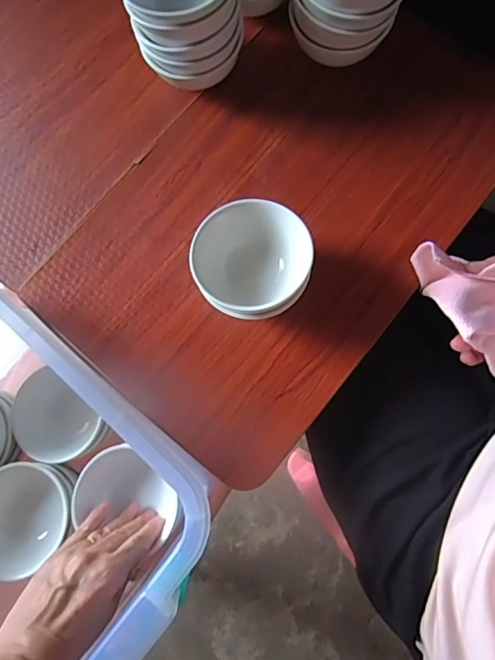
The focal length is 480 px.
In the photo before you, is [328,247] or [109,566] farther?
[328,247]

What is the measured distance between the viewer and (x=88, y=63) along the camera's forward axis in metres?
0.48

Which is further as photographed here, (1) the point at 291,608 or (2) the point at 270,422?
(1) the point at 291,608

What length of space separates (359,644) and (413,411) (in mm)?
627

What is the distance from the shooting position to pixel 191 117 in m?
0.46

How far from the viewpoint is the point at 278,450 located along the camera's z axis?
437 millimetres

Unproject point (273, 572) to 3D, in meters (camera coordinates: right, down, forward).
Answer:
(0.046, 0.434, 0.936)

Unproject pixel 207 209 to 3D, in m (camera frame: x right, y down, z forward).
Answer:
(-0.040, -0.121, 0.460)

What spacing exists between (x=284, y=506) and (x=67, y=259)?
0.67m

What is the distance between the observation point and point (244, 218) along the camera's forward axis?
0.40 meters

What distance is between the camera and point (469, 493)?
418mm

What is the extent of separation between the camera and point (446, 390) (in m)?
0.47

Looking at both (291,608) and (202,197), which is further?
(291,608)

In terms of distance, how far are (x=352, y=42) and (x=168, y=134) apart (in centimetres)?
19.6

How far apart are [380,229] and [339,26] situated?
183 mm

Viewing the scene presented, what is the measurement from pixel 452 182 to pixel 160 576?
421 millimetres

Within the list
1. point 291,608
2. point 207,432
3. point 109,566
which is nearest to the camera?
point 109,566

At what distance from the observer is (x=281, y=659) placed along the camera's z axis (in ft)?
3.01

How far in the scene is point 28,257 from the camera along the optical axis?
0.46 m

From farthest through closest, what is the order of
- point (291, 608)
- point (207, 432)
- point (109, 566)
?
point (291, 608) > point (207, 432) > point (109, 566)

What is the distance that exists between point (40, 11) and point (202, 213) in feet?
0.98

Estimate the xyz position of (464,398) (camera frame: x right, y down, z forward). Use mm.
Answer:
(206, 61, 464)

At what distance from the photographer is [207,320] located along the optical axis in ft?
1.47
